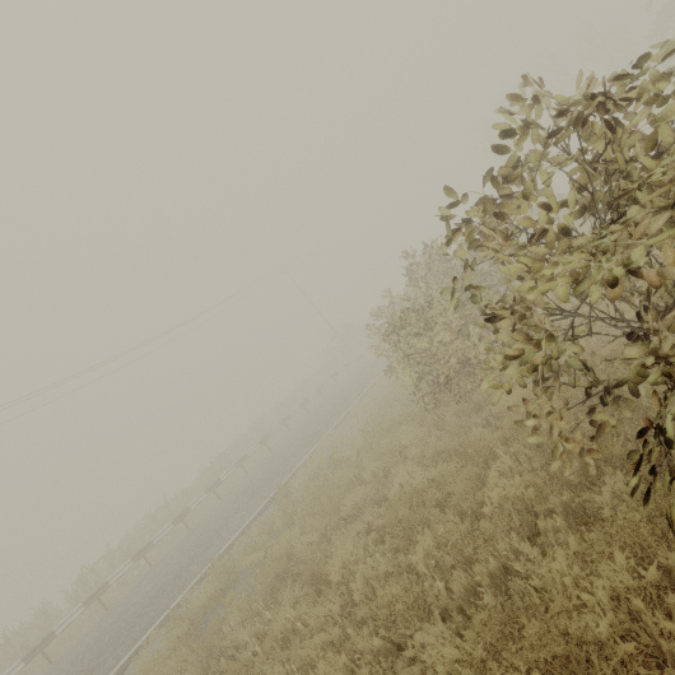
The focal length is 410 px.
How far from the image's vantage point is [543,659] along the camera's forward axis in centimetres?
293

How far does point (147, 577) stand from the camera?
15.2 m

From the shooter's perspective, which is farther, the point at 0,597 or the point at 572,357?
the point at 0,597

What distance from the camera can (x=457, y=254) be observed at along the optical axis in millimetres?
3528

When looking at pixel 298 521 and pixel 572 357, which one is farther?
pixel 298 521

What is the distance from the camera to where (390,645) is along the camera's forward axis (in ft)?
14.5

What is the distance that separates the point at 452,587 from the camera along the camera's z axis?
4.26 metres

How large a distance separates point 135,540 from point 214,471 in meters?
5.71

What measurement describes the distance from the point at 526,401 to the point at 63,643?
20.6 metres

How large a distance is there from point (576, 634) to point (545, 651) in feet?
0.81

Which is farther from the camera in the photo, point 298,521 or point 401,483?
point 298,521

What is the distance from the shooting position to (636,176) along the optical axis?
2.76 metres

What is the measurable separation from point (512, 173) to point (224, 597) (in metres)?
9.85

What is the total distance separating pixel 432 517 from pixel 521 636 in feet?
7.14

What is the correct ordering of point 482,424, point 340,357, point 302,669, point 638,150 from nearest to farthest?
1. point 638,150
2. point 302,669
3. point 482,424
4. point 340,357

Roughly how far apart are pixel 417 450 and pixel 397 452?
0.93 m

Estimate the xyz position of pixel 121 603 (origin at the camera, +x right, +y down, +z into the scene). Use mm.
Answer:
(-7521, 9286, 14375)

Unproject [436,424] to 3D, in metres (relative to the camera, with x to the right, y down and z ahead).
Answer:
(2.27, 2.00, 9.26)

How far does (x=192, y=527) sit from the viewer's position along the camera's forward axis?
1837 cm

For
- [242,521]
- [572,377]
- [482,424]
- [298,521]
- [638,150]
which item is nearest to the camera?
[638,150]

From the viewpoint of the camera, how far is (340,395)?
888 inches

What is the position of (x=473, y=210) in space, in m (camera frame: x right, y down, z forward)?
(1.27, -1.18, 3.78)
